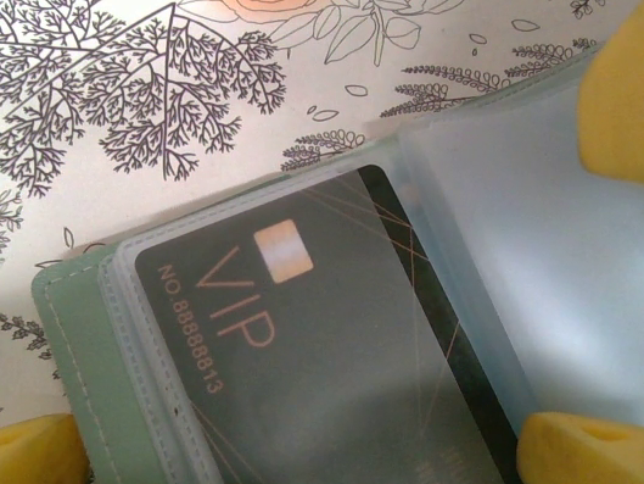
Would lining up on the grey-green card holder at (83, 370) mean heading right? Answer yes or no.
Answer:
no
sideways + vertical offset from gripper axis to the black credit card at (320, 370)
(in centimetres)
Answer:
0.0 cm right and 1.4 cm up, roughly.
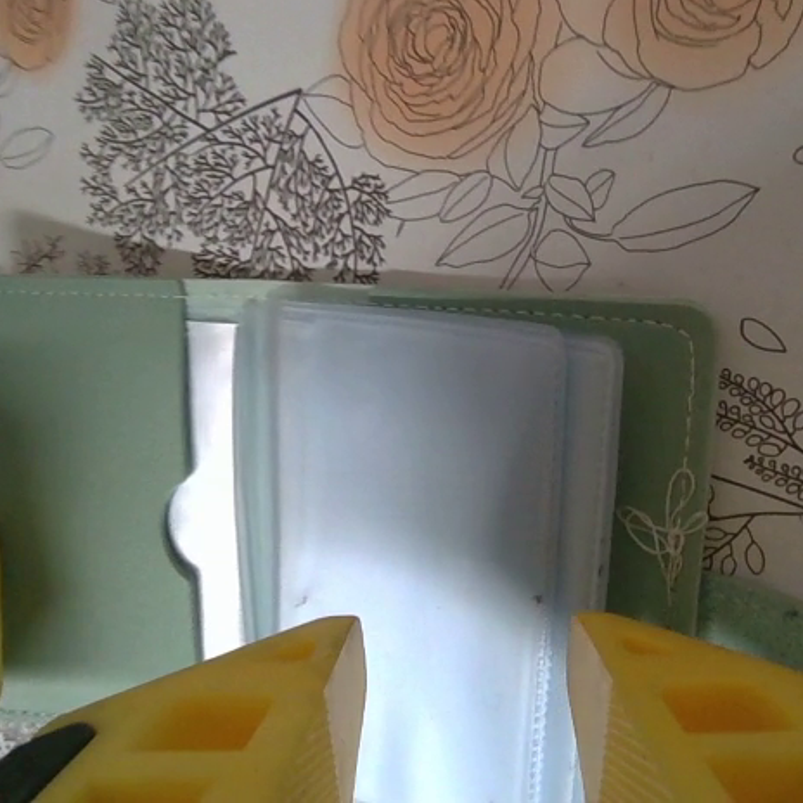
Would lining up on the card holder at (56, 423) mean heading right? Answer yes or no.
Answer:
no
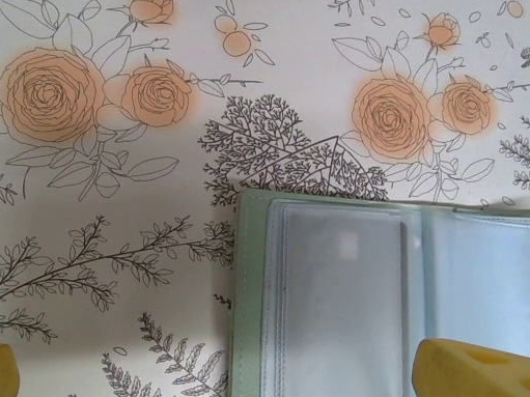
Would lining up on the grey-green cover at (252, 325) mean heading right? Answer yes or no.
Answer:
yes
